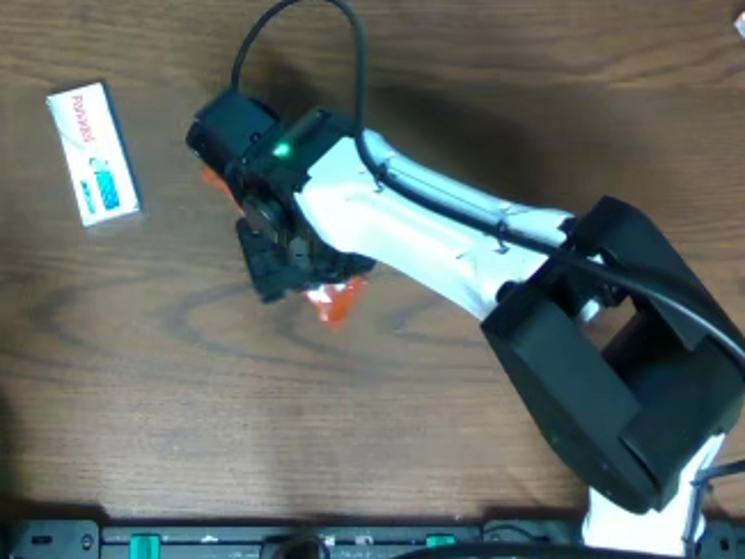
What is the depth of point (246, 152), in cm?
71.9
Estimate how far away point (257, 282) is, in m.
0.81
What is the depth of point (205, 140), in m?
0.75
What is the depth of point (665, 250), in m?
0.48
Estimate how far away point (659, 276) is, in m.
0.48
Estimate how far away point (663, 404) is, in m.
0.48
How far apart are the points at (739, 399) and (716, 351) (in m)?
0.03
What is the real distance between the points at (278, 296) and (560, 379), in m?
0.39
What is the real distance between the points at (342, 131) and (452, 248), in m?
0.14
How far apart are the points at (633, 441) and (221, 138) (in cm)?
34.3
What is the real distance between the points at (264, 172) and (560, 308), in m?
0.23
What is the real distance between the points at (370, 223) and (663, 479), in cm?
19.4
